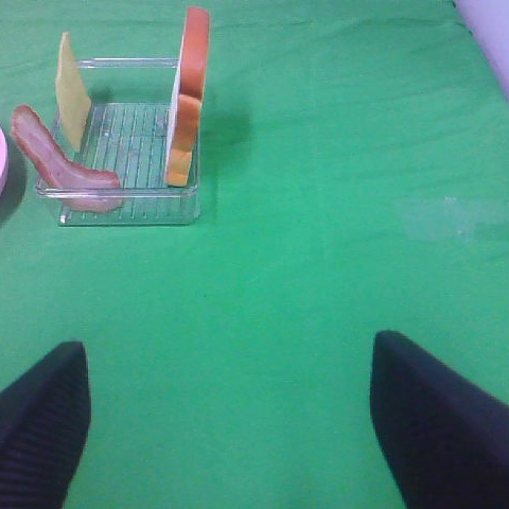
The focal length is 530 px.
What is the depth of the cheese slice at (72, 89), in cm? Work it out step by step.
Actual span ≈ 10.3 cm
Endpoints: (63, 33), (81, 144)
Span in the image = √((81 - 63)² + (144 - 33)²) = 112 px
Distance from the camera = focal length × actual span / span in the image = 530 × 10.3 / 112 = 48.7 cm
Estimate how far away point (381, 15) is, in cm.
69.3
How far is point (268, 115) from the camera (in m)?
0.563
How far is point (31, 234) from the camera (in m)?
0.457
